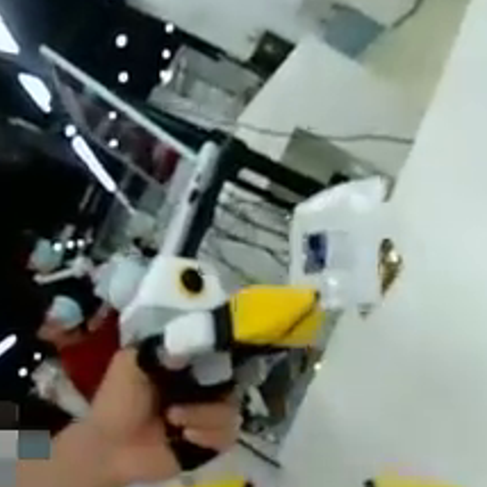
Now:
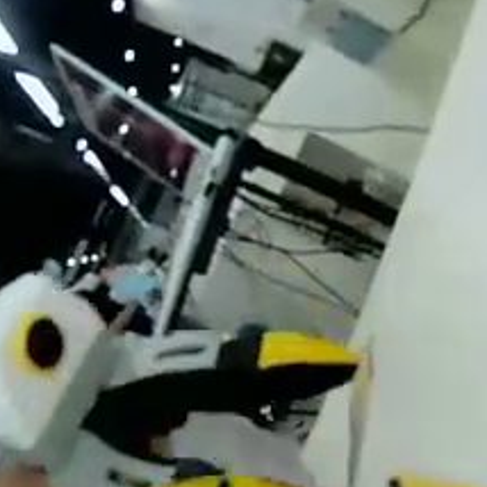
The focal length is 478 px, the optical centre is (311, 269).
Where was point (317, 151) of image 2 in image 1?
[303, 147]
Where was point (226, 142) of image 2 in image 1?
[211, 147]
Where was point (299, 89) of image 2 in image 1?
[288, 83]
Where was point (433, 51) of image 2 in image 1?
[423, 50]
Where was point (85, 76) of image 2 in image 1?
[72, 78]
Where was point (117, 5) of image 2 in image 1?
out of view
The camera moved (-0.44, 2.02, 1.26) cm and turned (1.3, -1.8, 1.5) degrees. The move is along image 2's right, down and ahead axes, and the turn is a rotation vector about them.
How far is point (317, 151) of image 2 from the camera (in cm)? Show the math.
Match in image 1: (303, 147)
Lens distortion: small
Corrected for the turn = (303, 147) rotated by (-1.3, 1.8, -1.5) degrees = (315, 159)
Parallax in y = 159 - 151 = 8 px, too small to triangulate
Estimated depth: about 199.2 cm
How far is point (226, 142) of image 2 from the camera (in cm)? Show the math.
Match in image 1: (211, 147)
Lens distortion: too large to triangulate
Estimated depth: about 52.9 cm
